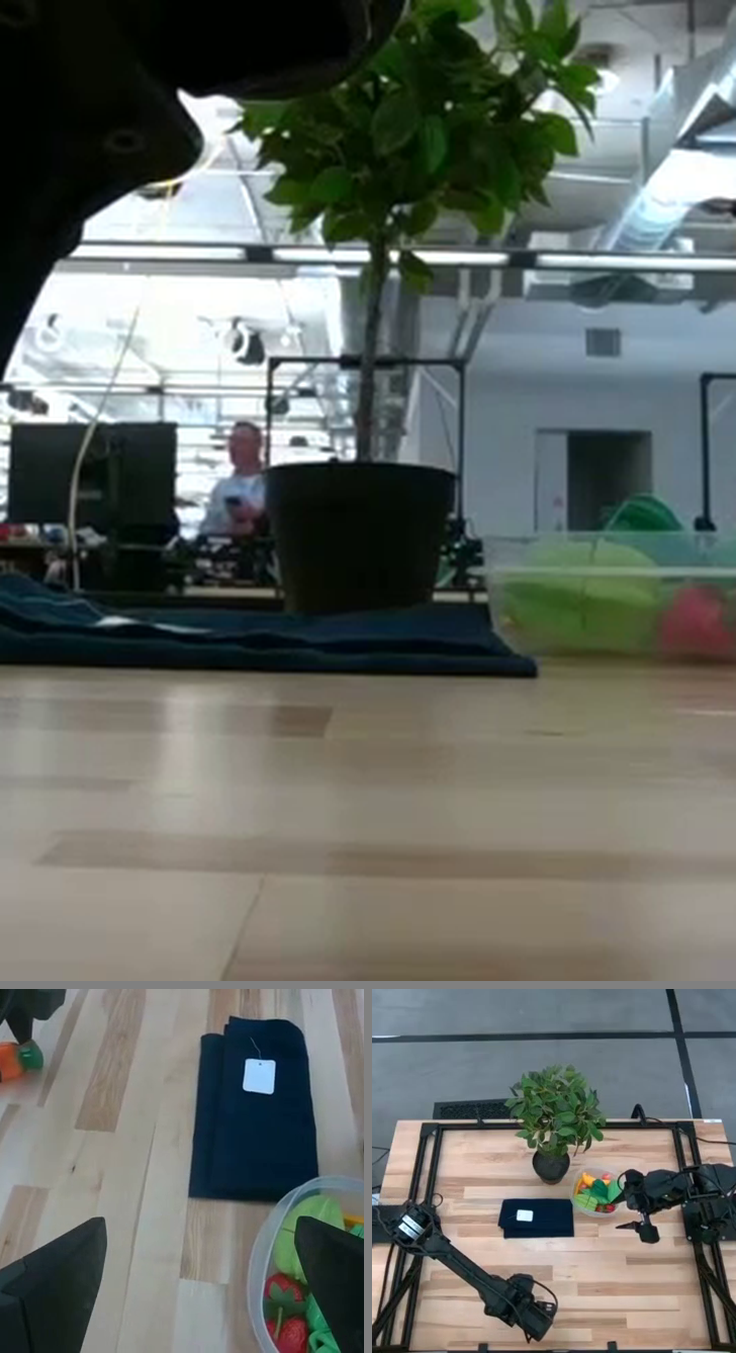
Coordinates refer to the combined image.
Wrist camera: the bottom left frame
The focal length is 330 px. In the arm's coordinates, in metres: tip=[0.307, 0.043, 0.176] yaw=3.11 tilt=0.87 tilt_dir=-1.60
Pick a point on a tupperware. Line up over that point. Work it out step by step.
Tupperware: pixel (262, 1265)
Going straight down, the gripper lands at: (183, 1305)
Offset right in the picture ~ 0.057 m
Offset up in the picture ~ 0.022 m
Picture right, in the arm's axes = (cos(yaw), sin(yaw)) = (cos(3.11), sin(3.11)) = (-1.000, 0.032)
Picture up, in the arm's axes = (-sin(yaw), cos(yaw)) = (-0.032, -1.000)
Move = offset right * picture right + offset up * picture up = 0.057 * (-1.000, 0.032) + 0.022 * (-0.032, -1.000) = (-0.058, -0.020) m
New position = tip + move = (0.307, 0.043) + (-0.058, -0.020) = (0.249, 0.023) m
Length of the move = sqrt((-0.058)**2 + (-0.020)**2) = 0.061 m
Lined up to begin with (within 0.02 m)? 0.061 >= 0.02, so no
